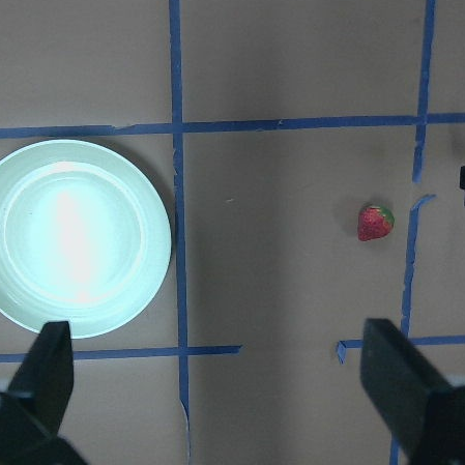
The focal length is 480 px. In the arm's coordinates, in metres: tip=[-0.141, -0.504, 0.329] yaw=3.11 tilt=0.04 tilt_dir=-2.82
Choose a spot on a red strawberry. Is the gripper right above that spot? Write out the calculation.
Red strawberry: at (376, 219)
Spot straight below the gripper: (187, 191)
Error right in the image ≈ 0.180 m
Error up in the image ≈ -0.027 m
Image right, in the arm's axes = (cos(yaw), sin(yaw)) = (cos(3.11), sin(3.11)) = (-1.000, 0.032)
Image up, in the arm's axes = (-sin(yaw), cos(yaw)) = (-0.032, -1.000)
Move = error right * image right + error up * image up = 0.180 * (-1.000, 0.032) + (-0.027) * (-0.032, -1.000) = (-0.179, 0.033) m
Goal = tip + move = (-0.141, -0.504) + (-0.179, 0.033) = (-0.320, -0.471) m
Length of the move = sqrt((-0.179)^2 + 0.033^2) = 0.182 m
Lined up (within 0.02 m)? 0.182 >= 0.02, so no
